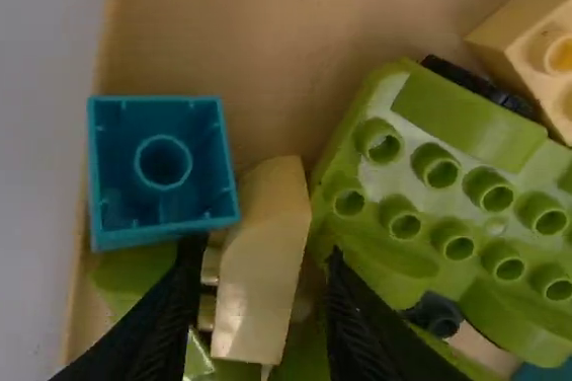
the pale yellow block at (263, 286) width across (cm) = 1.9
